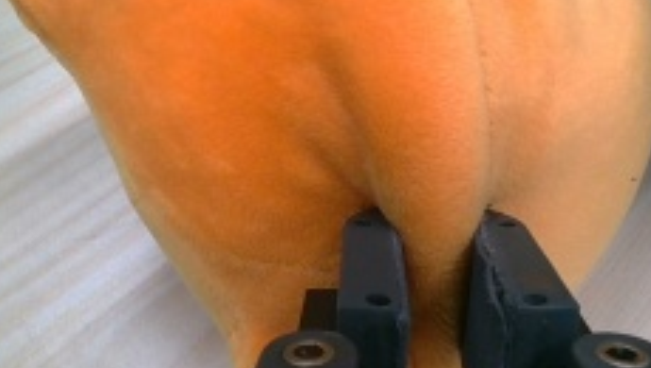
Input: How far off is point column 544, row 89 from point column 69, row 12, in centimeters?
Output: ~7.8 centimeters
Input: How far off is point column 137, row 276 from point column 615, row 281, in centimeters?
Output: ~14.2 centimeters
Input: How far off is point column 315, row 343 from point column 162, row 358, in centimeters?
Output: ~10.2 centimeters
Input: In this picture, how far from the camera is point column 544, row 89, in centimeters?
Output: 9.2 centimeters or so.
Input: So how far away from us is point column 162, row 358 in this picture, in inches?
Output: About 6.3 inches.
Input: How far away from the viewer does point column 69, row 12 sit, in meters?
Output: That's 0.107 meters.
